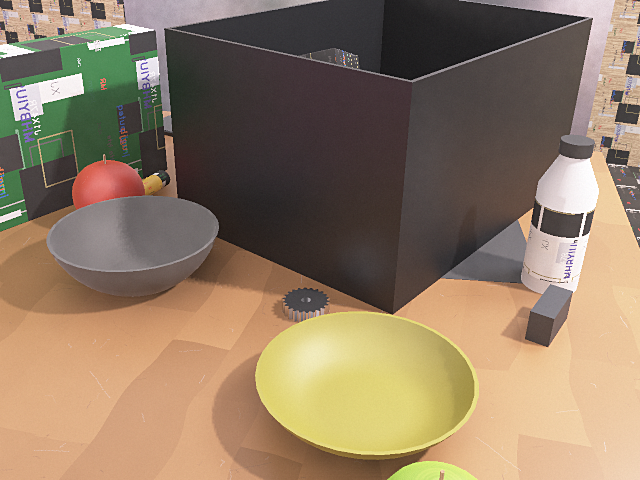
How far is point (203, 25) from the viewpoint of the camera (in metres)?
0.747

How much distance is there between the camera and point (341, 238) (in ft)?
2.161

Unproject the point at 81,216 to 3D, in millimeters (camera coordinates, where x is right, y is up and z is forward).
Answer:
(-245, 24, 714)

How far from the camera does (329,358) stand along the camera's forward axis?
1.885ft

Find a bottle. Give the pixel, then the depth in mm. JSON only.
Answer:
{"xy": [561, 218], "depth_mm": 649}

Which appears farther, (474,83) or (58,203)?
(58,203)

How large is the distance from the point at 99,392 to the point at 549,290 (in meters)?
0.402

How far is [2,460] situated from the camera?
481 mm

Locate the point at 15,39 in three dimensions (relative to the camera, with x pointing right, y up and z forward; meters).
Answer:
(-2.022, 1.332, 4.618)

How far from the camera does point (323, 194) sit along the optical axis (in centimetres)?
65.3

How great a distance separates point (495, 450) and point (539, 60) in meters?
0.430

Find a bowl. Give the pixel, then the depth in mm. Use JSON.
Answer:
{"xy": [133, 243], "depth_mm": 739}

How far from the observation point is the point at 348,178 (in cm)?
62.7

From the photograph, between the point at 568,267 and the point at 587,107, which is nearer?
the point at 568,267

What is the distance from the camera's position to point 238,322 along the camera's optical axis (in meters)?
0.635

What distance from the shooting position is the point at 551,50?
0.756 metres

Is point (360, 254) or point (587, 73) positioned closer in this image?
point (360, 254)

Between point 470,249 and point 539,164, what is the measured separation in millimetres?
169

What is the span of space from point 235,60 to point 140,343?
0.915ft
